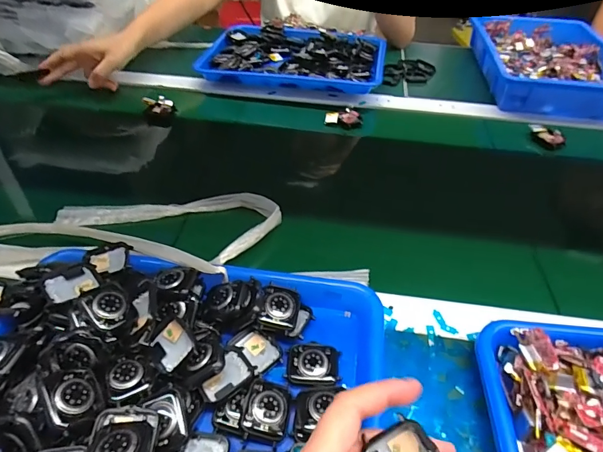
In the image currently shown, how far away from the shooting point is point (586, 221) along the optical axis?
111.0 cm

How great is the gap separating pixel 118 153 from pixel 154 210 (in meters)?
0.45

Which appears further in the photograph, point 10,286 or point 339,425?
point 10,286

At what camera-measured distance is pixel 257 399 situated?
31.1 centimetres

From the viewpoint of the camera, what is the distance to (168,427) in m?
0.29

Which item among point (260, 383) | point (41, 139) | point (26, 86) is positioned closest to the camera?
point (260, 383)

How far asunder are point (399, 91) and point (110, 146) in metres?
0.58

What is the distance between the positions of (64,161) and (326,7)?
0.66 metres

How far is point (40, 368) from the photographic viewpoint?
0.31m

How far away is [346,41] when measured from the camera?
2.575 feet

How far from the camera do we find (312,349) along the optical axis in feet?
1.15

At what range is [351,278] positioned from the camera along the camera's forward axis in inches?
16.23

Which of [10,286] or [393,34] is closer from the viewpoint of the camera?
[10,286]

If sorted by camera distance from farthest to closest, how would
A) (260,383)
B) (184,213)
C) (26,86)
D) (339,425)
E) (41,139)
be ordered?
(41,139), (26,86), (184,213), (260,383), (339,425)

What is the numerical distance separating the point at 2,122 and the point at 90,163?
160mm

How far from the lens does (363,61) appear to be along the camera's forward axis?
75.2cm

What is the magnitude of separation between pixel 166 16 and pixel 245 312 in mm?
615

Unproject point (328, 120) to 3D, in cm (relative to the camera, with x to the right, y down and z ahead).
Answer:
(4.4, -16.9, 64.4)

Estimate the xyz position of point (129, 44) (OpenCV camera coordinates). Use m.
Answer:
(-0.285, -0.302, 0.680)

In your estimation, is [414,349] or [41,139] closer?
[414,349]

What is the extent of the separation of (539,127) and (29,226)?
0.70m

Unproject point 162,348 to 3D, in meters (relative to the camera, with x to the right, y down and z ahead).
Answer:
(-0.117, 0.103, 0.344)

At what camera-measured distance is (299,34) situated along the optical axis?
2.645 ft
